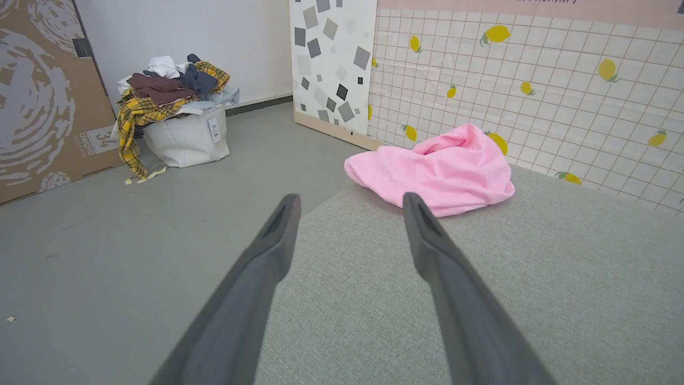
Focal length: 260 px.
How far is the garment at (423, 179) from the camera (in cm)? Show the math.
True size ≈ 18.5 cm
Edge pixels: (375, 192), (504, 158)
Size in the image = √((504 - 375)² + (192 - 158)²) = 133 px
Depth = focal length × true size / size in the image = 260 × 18.5 / 133 = 36.2 cm
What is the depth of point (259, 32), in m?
1.660
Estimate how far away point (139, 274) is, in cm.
72.4
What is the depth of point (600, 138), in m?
0.748
